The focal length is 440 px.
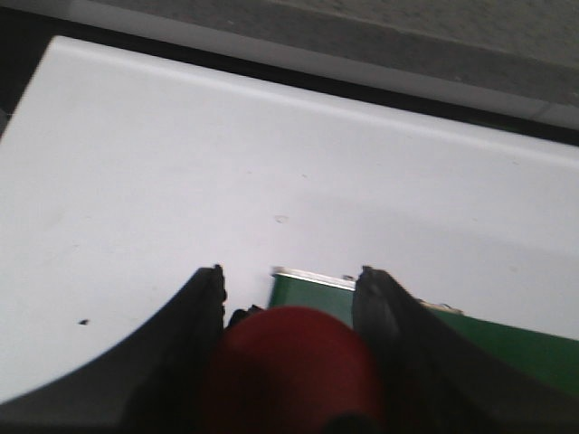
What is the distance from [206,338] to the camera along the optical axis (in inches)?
4.13

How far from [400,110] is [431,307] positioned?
18.1 centimetres

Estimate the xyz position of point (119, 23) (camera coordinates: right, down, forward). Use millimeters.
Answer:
(-139, -142, 364)

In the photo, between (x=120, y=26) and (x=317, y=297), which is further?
(x=120, y=26)

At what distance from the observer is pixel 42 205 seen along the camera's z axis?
1.095 feet

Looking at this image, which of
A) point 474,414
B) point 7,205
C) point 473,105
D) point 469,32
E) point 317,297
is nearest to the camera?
point 474,414

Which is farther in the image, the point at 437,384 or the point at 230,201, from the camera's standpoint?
the point at 230,201

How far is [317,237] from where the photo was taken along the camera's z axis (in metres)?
0.335

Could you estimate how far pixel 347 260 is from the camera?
0.331 metres

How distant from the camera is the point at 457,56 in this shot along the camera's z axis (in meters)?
0.295

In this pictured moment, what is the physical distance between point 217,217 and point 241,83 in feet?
0.391

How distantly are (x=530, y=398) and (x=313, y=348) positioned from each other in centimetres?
4.6

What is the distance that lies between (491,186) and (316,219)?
0.143m

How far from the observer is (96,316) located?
1.013ft

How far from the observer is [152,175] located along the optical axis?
1.135ft

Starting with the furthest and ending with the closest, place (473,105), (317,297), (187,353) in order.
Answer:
1. (473,105)
2. (317,297)
3. (187,353)

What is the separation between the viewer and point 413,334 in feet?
0.282

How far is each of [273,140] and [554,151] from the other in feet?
0.756

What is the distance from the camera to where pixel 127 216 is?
0.334 meters

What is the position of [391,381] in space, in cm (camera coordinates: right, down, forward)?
(2.2, 3.9, 9.5)

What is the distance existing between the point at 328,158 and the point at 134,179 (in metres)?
0.153

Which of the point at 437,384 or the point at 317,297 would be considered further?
the point at 317,297

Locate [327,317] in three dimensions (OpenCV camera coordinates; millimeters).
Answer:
(9, 30, 109)
